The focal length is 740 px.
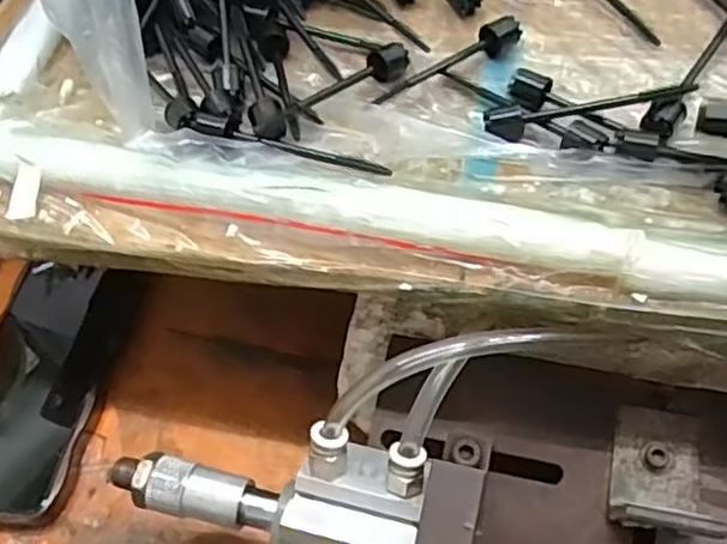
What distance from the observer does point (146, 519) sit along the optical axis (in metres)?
0.38

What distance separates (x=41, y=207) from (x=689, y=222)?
0.27 meters

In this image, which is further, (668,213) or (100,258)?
(100,258)

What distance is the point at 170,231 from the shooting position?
1.013ft

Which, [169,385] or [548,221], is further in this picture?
[169,385]

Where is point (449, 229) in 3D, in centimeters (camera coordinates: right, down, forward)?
(3.2, -1.6, 27.8)

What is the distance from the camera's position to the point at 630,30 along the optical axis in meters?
0.35

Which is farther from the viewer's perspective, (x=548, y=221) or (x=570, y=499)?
(x=570, y=499)

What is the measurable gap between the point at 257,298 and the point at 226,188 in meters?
0.14

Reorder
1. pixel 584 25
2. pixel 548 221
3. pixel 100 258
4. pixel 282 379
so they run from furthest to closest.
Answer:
1. pixel 282 379
2. pixel 584 25
3. pixel 100 258
4. pixel 548 221

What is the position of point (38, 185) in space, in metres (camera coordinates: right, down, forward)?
(-0.142, -0.038, 0.324)

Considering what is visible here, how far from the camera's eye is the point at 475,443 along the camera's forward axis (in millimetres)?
315

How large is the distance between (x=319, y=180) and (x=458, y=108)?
0.08 metres

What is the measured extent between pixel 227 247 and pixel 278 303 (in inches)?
5.10

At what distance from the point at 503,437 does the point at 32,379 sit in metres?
0.39

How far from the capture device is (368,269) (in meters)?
0.29

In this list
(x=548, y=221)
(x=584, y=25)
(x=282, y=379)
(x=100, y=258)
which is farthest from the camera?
(x=282, y=379)

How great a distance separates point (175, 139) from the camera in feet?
0.99

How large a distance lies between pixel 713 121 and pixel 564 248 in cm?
8.8

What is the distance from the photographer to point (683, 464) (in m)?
0.32

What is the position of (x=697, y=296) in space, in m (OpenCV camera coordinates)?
(0.117, 0.009, 0.260)

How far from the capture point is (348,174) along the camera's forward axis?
30.2 cm

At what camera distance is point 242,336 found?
0.43 metres
